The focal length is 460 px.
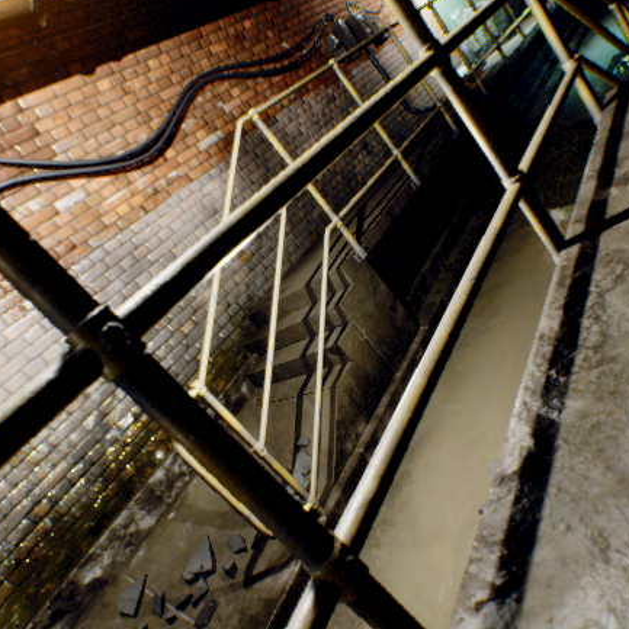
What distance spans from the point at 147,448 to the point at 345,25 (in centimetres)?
614

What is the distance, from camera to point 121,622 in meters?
2.86

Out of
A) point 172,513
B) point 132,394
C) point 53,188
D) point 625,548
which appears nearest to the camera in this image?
point 132,394

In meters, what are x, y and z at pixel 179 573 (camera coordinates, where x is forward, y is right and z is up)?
(3.00, -0.88, -1.68)

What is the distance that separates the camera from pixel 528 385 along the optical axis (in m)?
1.11

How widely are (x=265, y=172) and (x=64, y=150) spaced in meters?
2.05

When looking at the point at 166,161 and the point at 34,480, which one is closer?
the point at 34,480

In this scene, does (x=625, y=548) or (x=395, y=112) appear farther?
(x=395, y=112)

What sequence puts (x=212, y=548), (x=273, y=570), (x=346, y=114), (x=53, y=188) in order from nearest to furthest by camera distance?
(x=273, y=570)
(x=212, y=548)
(x=53, y=188)
(x=346, y=114)

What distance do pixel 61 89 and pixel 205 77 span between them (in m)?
1.55

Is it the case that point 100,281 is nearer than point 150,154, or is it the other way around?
point 100,281

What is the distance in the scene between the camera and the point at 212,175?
4693 millimetres

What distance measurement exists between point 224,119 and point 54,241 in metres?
2.30

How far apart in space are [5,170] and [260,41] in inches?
136

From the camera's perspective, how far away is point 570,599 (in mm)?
693

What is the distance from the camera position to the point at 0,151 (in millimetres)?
3428

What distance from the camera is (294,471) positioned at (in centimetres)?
315

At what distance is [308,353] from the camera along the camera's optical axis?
3.49 m

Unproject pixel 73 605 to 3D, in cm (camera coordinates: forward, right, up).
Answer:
(298, -156, -187)

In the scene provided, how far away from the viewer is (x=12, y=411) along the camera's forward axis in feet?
1.59

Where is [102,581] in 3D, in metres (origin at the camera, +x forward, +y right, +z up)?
(3.11, -1.43, -1.80)

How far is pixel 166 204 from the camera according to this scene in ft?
14.0

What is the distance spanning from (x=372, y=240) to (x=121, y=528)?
2847 millimetres
